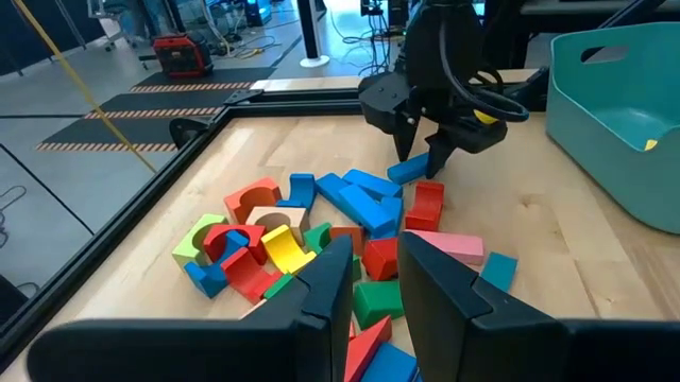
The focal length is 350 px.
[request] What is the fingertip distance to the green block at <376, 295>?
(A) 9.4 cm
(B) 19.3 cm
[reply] B
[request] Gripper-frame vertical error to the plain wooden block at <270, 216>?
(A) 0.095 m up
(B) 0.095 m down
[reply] B
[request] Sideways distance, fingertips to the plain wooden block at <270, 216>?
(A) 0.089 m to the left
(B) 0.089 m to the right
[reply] A
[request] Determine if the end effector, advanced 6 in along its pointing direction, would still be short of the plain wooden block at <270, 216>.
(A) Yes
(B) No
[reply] A
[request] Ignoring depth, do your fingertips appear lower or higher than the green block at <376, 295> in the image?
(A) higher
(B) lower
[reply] A
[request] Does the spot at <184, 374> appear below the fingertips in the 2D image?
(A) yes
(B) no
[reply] A
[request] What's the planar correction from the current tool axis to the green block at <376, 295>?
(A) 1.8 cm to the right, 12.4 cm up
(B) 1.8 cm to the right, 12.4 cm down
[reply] B
